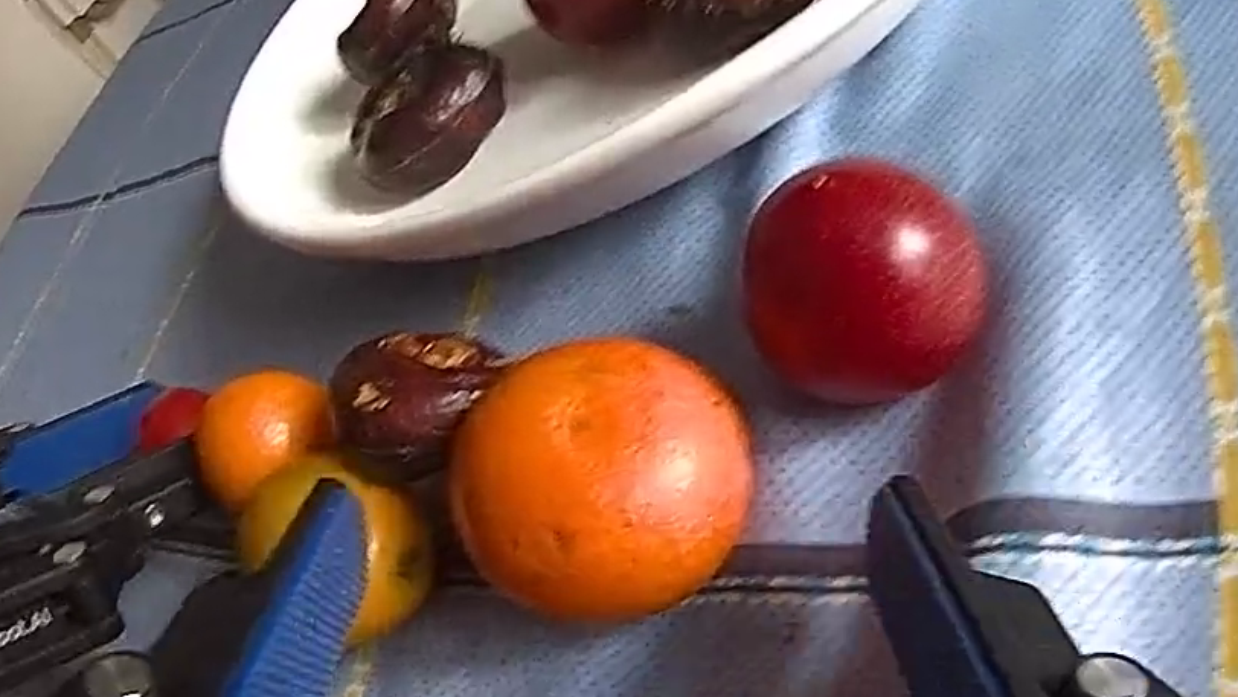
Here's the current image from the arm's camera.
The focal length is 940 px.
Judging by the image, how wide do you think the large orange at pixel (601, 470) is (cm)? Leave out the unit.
4.5

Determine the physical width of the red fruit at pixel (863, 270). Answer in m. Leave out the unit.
0.037

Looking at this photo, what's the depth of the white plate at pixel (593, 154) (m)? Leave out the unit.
0.161

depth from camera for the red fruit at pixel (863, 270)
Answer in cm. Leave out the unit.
12.9

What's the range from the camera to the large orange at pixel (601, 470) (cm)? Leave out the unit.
12.6

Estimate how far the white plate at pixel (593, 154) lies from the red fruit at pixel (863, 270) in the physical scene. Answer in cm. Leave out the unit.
5.4

